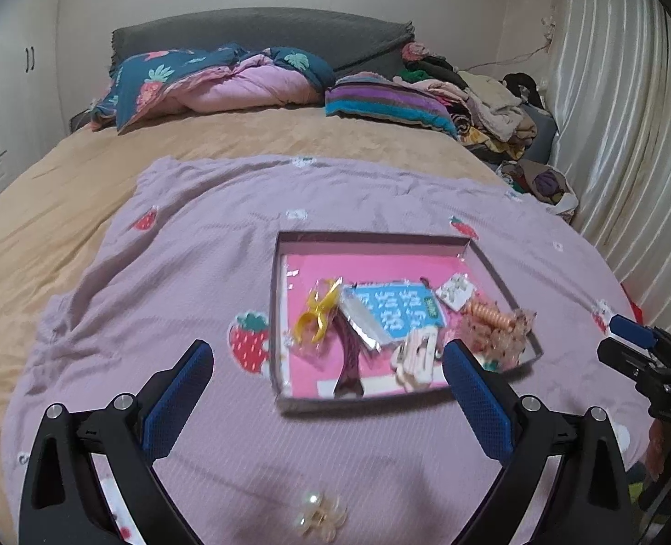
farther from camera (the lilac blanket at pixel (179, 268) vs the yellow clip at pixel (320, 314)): lilac blanket
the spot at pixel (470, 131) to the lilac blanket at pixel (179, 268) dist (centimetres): 173
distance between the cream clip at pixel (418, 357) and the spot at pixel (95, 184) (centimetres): 79
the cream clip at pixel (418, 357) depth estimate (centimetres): 26
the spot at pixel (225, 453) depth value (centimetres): 19
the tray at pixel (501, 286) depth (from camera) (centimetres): 35
